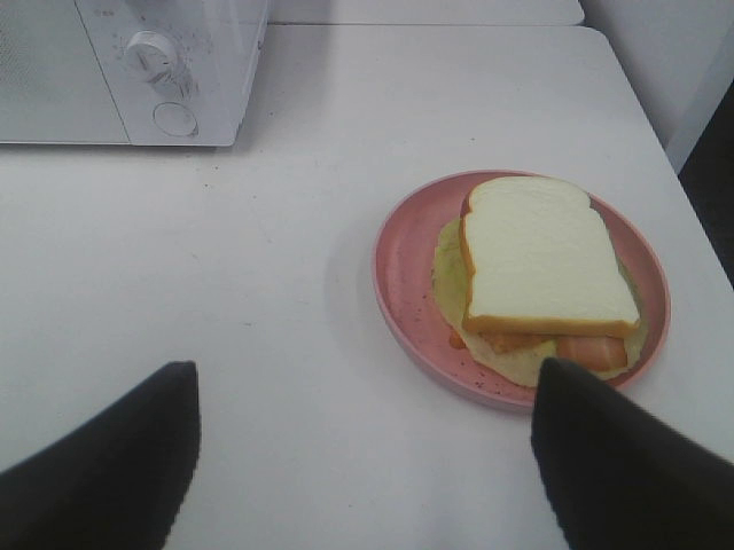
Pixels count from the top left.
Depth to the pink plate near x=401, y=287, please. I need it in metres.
0.427 metres.
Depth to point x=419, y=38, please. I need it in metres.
0.677 metres.
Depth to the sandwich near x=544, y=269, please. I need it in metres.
0.384 metres.
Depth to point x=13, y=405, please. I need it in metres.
0.377 metres.
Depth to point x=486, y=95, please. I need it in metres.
0.604 metres.
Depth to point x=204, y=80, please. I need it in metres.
0.467 metres.
